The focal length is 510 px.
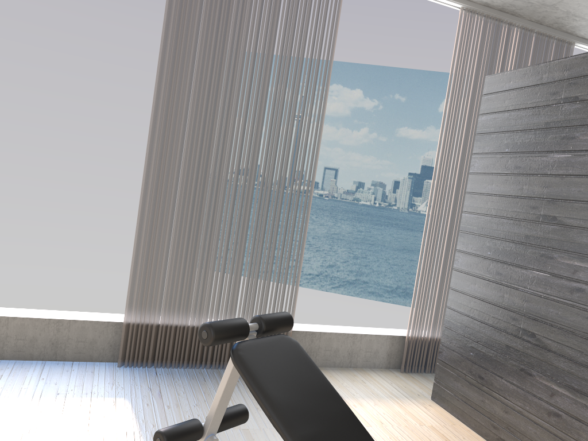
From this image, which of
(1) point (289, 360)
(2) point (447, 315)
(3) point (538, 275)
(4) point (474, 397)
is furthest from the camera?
(2) point (447, 315)

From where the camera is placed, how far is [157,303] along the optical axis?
3.17 m

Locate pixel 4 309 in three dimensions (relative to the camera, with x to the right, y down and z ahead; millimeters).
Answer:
(-1762, 540, 3098)

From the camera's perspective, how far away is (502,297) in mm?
2900

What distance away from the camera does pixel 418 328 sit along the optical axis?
12.7 ft

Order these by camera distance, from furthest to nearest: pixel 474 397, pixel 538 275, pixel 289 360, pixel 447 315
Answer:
pixel 447 315, pixel 474 397, pixel 538 275, pixel 289 360

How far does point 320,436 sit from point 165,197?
198 centimetres

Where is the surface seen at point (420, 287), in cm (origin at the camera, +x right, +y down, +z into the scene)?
(95, 51, 381)

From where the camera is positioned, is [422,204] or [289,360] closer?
[289,360]

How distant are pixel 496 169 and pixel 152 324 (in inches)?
91.5

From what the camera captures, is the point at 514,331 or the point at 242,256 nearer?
the point at 514,331

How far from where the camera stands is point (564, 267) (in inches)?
99.7

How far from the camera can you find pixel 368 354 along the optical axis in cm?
381

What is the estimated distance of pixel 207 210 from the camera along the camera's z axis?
10.5ft

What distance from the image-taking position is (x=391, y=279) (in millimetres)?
32196

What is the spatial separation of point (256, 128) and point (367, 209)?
2947 centimetres

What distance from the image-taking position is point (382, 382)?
3.57 meters

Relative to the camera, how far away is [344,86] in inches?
1274

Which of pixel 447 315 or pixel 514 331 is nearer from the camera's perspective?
pixel 514 331

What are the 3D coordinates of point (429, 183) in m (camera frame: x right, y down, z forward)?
(8.43, -2.30, 31.60)

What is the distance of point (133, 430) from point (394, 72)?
3189 centimetres

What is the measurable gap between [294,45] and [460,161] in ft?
5.01

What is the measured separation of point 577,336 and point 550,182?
80cm
